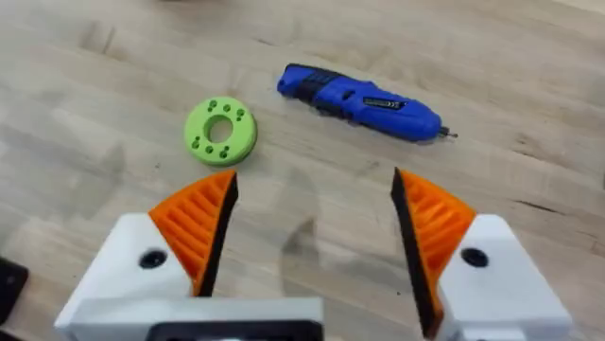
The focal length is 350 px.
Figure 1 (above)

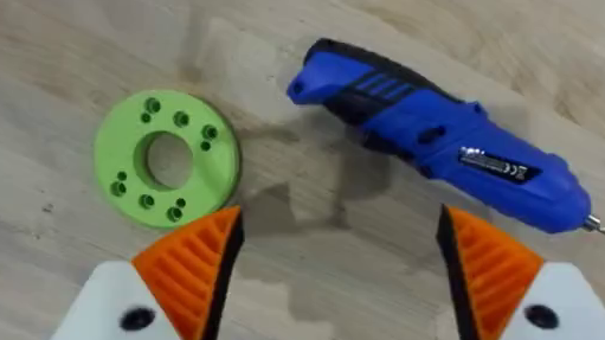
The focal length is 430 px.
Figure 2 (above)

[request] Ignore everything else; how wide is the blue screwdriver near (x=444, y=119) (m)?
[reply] 0.050 meters
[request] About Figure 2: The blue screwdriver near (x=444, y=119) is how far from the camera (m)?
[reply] 0.247 meters
